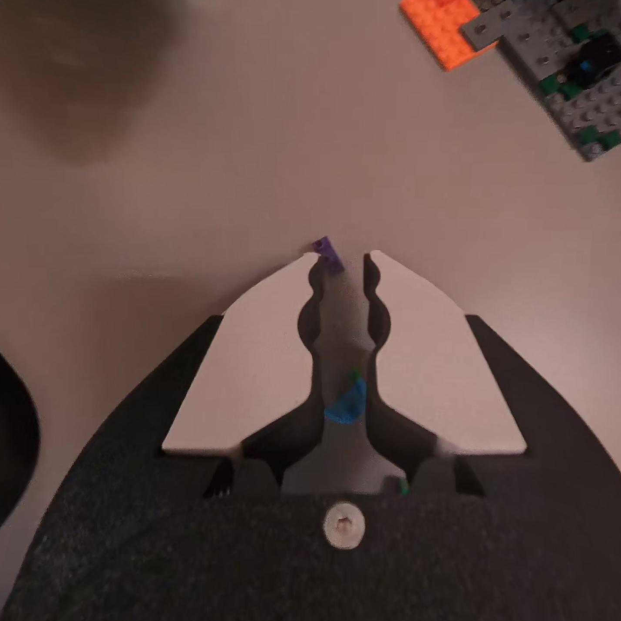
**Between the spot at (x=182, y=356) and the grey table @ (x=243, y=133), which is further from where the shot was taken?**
the grey table @ (x=243, y=133)

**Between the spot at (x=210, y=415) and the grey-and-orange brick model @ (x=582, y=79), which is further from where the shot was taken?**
the grey-and-orange brick model @ (x=582, y=79)

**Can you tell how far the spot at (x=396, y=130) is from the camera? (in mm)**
171 mm

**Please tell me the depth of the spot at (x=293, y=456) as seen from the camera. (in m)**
0.079 m

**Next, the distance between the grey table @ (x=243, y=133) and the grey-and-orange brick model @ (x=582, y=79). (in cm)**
17.4 cm

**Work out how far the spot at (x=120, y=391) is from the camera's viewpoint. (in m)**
0.179 m

